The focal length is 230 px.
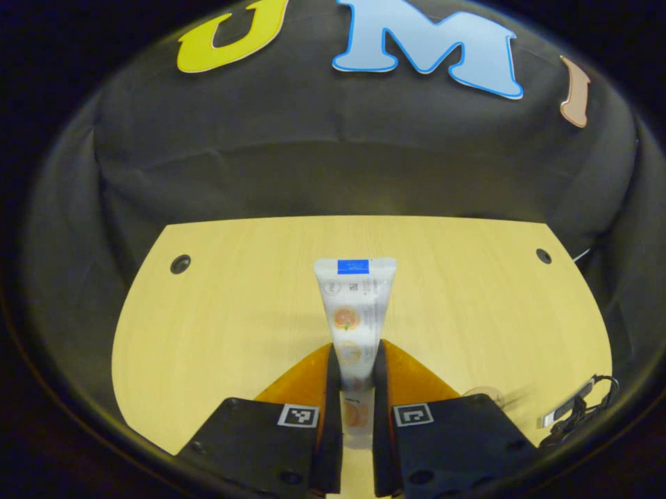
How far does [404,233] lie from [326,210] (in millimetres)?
190

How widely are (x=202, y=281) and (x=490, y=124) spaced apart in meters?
0.68

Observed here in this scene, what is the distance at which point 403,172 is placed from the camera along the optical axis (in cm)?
42.3

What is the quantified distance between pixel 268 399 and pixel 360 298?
75 millimetres

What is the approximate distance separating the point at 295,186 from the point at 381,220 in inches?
8.53

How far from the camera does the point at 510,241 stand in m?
0.43

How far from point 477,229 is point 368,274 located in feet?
1.66

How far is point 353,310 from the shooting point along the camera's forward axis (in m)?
0.11

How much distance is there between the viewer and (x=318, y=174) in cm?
44.0

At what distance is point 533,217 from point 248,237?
80.2 cm

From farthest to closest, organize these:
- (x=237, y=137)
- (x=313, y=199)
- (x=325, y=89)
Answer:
(x=313, y=199) → (x=237, y=137) → (x=325, y=89)

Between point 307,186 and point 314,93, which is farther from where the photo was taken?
point 307,186

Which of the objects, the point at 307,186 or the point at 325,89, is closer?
the point at 325,89

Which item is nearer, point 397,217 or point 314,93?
point 314,93

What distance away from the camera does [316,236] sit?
46.2cm

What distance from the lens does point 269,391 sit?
0.08 m

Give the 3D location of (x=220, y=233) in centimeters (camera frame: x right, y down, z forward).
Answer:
(-26.9, -4.2, 47.6)

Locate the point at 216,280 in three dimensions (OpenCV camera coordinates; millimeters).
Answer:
(-228, 67, 383)

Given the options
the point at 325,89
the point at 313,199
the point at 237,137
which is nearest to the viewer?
the point at 325,89

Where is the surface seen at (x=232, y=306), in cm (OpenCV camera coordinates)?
(-17.7, 11.1, 34.4)

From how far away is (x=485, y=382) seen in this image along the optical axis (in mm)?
222

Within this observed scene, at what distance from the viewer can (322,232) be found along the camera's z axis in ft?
1.54

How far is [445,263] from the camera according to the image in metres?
0.40
